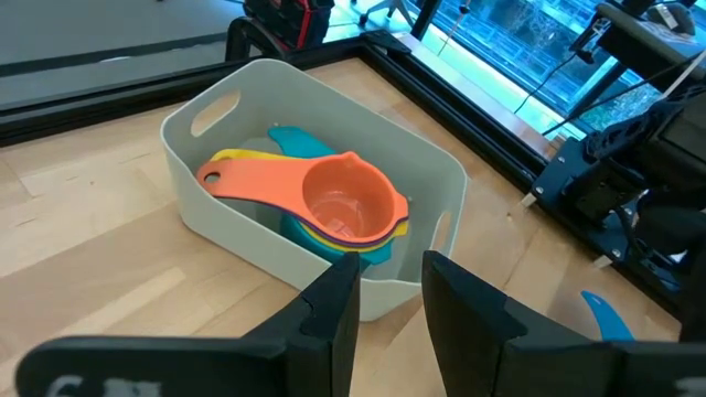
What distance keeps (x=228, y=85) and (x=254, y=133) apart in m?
0.059

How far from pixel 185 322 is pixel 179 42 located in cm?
202.3

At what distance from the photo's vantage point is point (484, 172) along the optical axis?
0.448 meters

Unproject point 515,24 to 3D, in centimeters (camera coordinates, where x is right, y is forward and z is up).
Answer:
(115.8, 257.5, 129.8)

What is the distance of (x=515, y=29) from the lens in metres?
2.587

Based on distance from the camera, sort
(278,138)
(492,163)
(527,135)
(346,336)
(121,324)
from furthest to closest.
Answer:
1. (527,135)
2. (492,163)
3. (278,138)
4. (121,324)
5. (346,336)

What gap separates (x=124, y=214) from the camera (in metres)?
0.258

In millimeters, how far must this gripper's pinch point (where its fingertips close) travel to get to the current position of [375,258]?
132

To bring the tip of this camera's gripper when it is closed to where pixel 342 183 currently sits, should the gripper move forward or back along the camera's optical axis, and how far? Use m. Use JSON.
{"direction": "forward", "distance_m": 0.165}

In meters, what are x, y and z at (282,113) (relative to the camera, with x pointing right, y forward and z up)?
(-0.066, 0.321, 0.081)

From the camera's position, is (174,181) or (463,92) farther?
(463,92)

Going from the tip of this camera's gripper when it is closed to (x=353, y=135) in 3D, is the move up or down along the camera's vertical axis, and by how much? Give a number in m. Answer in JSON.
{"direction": "up", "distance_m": 0.080}

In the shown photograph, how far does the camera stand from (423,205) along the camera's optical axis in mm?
331

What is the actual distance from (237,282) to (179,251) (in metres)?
0.047

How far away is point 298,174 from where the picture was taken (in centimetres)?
24.4

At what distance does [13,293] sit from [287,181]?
171mm

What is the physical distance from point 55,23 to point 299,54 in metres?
1.862

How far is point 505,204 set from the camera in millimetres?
421

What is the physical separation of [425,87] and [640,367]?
0.495 metres

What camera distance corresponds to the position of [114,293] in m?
0.224

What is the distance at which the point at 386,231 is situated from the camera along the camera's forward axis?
0.241 meters

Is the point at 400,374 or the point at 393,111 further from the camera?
the point at 393,111

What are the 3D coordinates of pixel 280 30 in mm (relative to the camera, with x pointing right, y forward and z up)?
(-426, 1998, 972)

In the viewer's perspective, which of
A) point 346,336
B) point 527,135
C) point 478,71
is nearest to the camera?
point 346,336

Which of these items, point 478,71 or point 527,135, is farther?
point 478,71

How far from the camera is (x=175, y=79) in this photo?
1.093ft

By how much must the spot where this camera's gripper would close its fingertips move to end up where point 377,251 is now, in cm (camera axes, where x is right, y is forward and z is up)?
(0.4, 13.3, -1.4)
